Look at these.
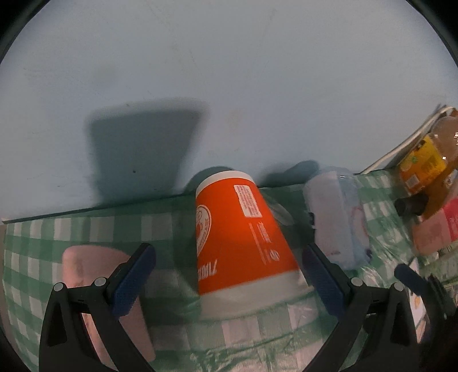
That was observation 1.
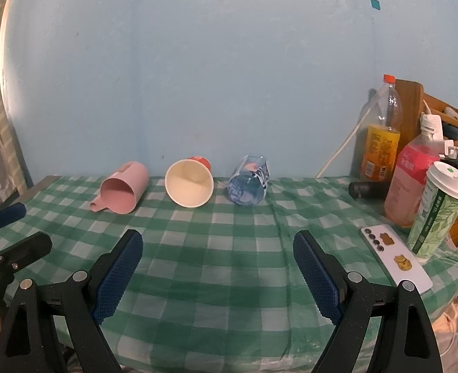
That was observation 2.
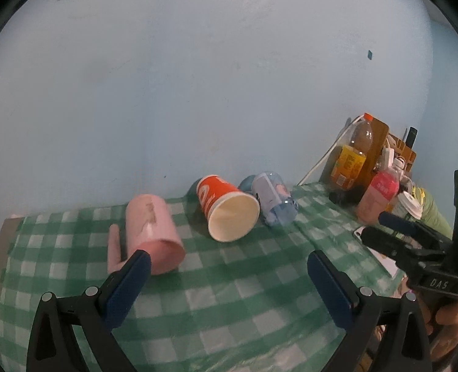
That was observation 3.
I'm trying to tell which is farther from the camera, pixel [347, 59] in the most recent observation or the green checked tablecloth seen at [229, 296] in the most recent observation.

pixel [347, 59] in the most recent observation

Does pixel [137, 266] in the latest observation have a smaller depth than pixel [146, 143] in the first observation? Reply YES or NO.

YES

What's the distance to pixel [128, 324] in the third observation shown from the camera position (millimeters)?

149

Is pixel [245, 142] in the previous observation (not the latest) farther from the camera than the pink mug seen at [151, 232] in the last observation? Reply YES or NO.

YES

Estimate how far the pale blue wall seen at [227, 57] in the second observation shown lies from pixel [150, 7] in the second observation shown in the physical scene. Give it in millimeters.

219

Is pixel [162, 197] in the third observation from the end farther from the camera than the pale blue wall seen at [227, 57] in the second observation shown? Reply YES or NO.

NO

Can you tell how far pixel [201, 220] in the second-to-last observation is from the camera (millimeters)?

346

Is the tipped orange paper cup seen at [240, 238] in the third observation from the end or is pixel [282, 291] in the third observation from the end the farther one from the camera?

tipped orange paper cup seen at [240, 238] in the third observation from the end

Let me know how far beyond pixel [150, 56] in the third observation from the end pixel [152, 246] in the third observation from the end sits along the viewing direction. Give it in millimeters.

35

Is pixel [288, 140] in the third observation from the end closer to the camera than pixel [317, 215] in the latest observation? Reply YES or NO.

YES

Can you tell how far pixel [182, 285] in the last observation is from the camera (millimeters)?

215

